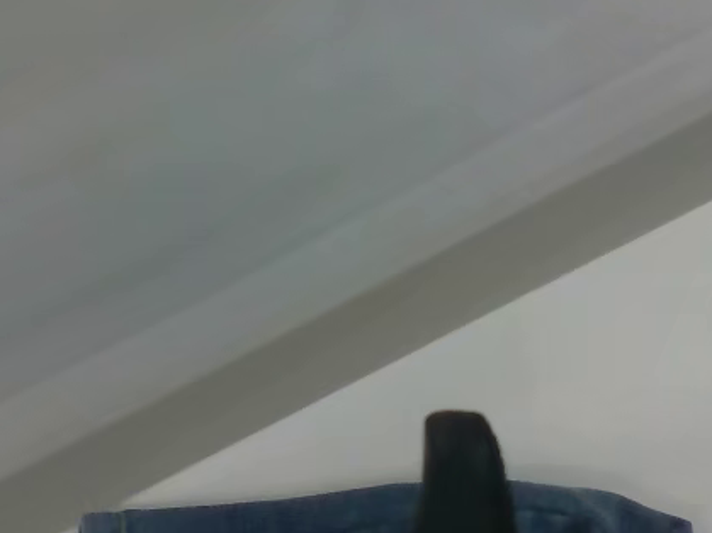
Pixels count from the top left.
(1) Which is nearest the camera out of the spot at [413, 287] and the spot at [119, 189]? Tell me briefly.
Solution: The spot at [119, 189], by the look of it.
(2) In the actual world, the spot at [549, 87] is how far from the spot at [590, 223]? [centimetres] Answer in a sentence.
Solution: They're about 10 cm apart.
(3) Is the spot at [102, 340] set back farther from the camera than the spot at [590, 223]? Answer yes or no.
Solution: No
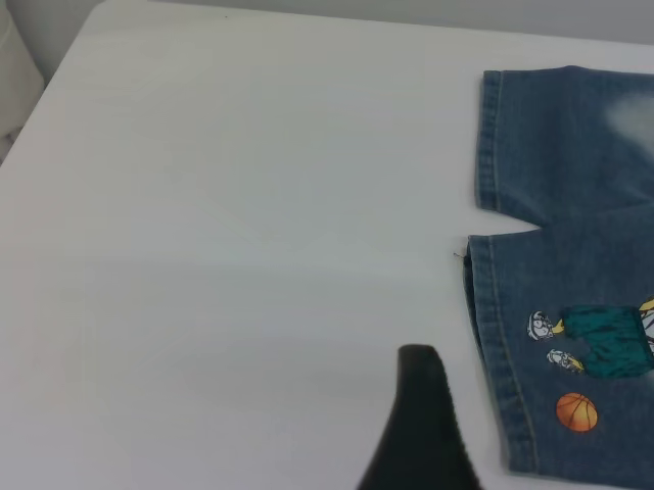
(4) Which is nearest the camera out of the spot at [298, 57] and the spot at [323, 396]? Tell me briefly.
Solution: The spot at [323, 396], by the look of it.
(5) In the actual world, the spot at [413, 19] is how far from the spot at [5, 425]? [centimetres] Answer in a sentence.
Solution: They're about 62 cm apart.
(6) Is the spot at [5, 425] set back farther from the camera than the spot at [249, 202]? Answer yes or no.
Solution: No
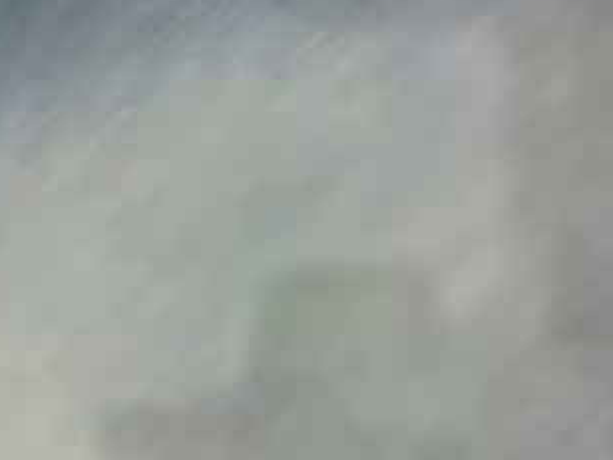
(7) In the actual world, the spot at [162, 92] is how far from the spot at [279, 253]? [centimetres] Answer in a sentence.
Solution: They're about 3 cm apart.
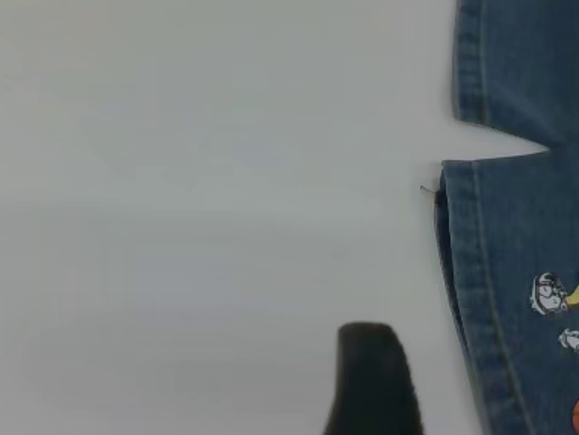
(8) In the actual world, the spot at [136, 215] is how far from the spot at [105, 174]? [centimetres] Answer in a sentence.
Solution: They're about 3 cm apart.
